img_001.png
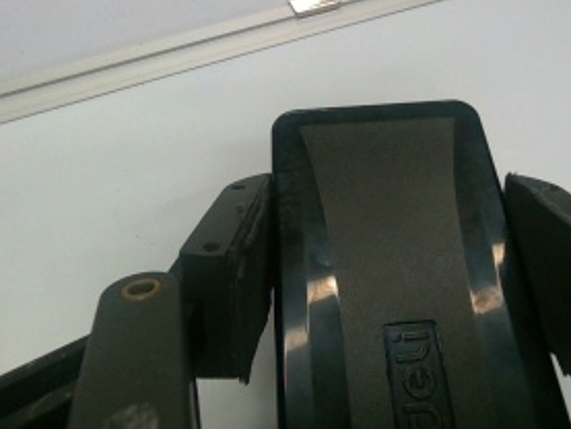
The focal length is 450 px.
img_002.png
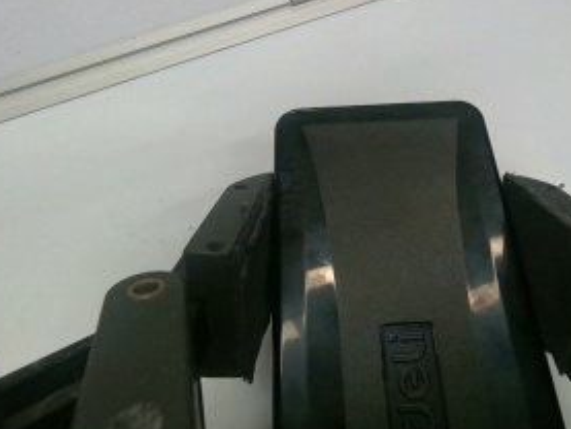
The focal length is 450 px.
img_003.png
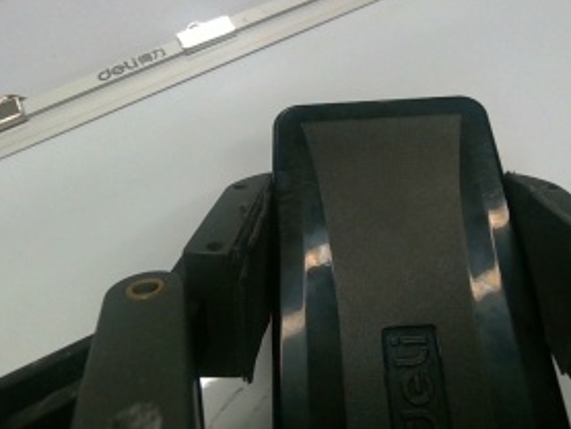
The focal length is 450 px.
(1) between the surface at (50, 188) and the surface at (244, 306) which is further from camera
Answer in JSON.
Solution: {"answer": "surface at (50, 188)"}
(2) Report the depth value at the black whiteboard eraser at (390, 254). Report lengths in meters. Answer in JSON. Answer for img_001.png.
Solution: {"answer_m": 0.080}
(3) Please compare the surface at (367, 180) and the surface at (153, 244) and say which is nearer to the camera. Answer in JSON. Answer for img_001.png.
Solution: {"answer": "surface at (367, 180)"}
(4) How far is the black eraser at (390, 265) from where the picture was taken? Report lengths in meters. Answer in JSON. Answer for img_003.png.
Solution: {"answer_m": 0.078}
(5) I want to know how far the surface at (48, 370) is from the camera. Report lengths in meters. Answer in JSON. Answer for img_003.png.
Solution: {"answer_m": 0.066}
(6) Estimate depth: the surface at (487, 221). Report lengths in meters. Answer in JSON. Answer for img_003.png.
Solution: {"answer_m": 0.081}
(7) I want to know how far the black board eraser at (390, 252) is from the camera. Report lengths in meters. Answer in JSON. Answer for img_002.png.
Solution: {"answer_m": 0.080}
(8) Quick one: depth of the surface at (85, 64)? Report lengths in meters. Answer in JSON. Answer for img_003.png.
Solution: {"answer_m": 0.171}
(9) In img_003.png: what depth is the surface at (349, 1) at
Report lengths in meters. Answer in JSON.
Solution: {"answer_m": 0.162}
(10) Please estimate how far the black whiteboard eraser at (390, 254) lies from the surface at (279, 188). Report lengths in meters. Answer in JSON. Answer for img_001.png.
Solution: {"answer_m": 0.026}
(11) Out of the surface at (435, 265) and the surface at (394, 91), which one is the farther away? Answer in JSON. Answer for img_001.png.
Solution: {"answer": "surface at (394, 91)"}
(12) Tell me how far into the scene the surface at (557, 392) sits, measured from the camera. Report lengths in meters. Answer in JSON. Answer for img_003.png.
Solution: {"answer_m": 0.066}
